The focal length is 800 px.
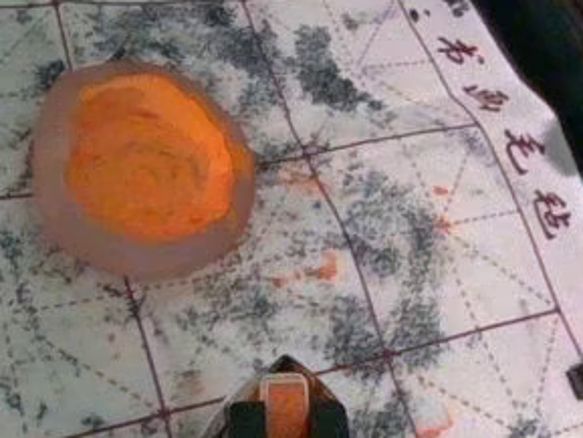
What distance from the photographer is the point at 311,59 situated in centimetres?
40.7

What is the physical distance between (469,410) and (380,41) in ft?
0.66

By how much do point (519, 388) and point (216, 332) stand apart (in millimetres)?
136

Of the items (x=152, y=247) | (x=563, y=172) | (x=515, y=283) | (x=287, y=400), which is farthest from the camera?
(x=563, y=172)

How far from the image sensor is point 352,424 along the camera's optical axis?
0.32 metres

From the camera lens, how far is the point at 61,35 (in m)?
0.36

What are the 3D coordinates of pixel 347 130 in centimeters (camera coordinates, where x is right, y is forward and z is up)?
(2.7, 38.8, 4.4)

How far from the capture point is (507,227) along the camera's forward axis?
0.39 m

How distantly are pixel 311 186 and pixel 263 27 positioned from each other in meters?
0.10

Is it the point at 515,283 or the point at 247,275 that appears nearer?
the point at 247,275

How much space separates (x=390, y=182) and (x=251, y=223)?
0.07 meters

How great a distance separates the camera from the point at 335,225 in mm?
355

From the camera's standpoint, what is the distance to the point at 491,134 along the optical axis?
0.41m

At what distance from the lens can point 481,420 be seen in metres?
0.34

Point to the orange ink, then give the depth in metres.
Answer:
[144, 154], 0.330 metres

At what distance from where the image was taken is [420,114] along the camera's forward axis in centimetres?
40.9

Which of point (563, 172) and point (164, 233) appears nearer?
point (164, 233)

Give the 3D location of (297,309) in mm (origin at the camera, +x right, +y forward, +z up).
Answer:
(2, 330, -37)
